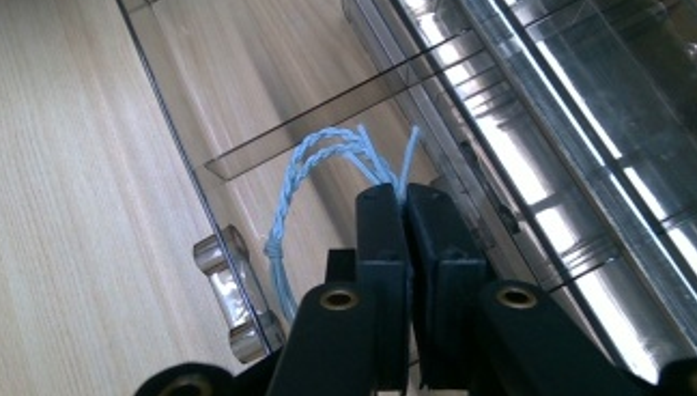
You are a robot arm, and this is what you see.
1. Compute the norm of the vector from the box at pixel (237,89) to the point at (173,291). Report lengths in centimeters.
9.9
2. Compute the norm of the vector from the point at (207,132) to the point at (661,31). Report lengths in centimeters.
21.6
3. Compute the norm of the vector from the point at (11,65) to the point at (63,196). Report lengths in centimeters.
7.9
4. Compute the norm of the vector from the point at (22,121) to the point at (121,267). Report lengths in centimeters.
9.3
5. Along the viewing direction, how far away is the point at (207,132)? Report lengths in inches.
8.9
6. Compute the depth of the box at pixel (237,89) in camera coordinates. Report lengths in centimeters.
22.8
